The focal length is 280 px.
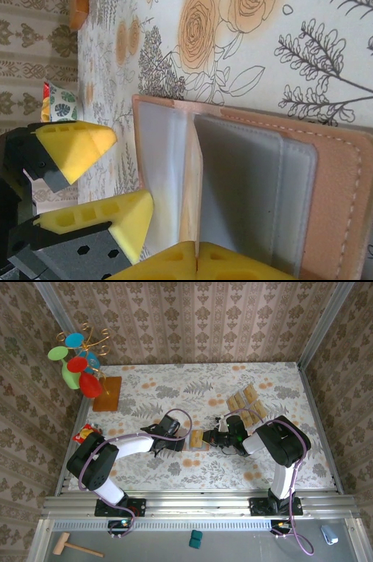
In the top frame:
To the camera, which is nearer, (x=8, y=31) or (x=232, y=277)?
(x=232, y=277)

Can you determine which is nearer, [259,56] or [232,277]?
[232,277]

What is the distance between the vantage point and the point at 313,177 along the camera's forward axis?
0.239ft

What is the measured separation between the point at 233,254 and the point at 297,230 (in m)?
0.019

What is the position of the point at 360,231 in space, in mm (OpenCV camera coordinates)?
(39, 21, 62)

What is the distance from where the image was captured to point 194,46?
137mm

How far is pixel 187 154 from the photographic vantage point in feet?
0.455

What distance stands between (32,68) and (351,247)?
68.2 centimetres

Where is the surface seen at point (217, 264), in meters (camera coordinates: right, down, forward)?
(0.008, 0.033, 0.073)

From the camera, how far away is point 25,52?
0.601m

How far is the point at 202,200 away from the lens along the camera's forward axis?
12.3 centimetres

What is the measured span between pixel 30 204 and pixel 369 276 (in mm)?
214

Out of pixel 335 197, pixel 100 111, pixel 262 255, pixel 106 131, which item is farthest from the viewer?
pixel 100 111

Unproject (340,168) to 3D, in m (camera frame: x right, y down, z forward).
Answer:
(0.037, 0.007, 0.066)

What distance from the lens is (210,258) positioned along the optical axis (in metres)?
0.076

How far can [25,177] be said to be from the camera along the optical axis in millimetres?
225

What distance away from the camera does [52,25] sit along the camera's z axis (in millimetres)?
617

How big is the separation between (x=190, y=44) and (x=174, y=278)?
0.359 feet

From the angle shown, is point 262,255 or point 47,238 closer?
point 262,255

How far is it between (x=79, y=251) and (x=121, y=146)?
0.135m

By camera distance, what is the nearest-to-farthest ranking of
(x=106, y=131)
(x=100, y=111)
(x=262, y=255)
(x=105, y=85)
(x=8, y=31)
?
1. (x=262, y=255)
2. (x=106, y=131)
3. (x=105, y=85)
4. (x=100, y=111)
5. (x=8, y=31)

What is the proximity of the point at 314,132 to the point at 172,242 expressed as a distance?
110 mm

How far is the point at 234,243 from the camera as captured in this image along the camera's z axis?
105 mm
